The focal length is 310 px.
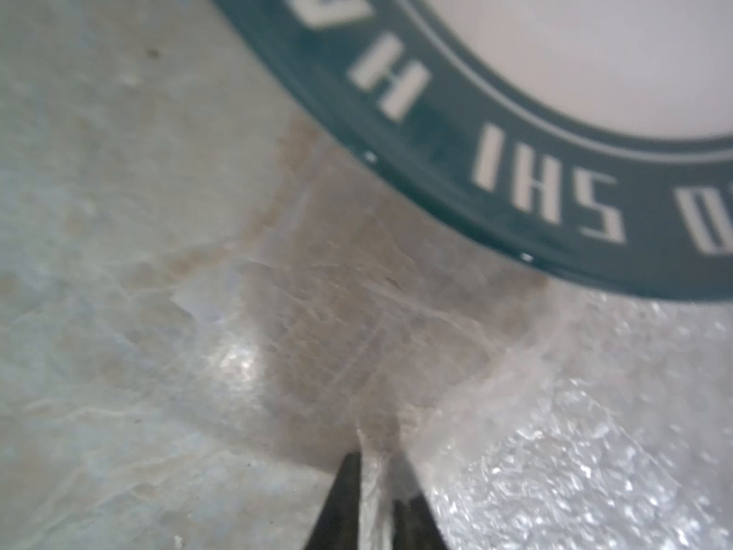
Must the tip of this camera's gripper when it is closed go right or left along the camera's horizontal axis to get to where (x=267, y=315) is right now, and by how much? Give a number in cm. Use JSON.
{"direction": "left", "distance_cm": 3.0}

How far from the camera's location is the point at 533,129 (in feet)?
0.195

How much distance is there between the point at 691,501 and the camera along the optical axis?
0.103 metres

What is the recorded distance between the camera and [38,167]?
0.226 feet

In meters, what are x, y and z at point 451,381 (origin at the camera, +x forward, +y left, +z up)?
(0.086, -0.024, -0.028)

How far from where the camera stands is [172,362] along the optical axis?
8.2cm

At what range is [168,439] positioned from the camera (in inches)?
3.47

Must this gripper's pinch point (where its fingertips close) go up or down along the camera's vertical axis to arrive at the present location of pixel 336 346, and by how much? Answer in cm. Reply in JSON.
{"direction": "up", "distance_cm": 3.4}

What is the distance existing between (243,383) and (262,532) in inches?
2.02

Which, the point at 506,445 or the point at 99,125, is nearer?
the point at 99,125

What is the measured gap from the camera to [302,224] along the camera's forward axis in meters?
0.073

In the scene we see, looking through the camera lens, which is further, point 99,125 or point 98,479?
point 98,479

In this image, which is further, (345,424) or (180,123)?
(345,424)

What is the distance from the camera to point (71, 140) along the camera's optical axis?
6.8 centimetres

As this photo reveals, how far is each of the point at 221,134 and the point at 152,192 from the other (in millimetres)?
20

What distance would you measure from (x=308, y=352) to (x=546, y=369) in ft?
0.223

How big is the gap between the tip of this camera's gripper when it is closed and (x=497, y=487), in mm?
40

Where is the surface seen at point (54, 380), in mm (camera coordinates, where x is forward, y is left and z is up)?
(82, 79, -25)

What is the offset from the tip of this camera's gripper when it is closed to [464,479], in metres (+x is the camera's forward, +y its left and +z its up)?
(0.002, -0.026, -0.010)

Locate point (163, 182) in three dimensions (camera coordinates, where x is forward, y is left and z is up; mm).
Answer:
(70, 44, 19)

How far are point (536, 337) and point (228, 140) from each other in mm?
90

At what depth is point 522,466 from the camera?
0.096 meters

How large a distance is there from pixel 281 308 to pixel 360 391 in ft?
0.101

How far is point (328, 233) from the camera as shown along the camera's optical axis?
0.243 feet

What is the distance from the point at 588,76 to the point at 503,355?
6.4 centimetres
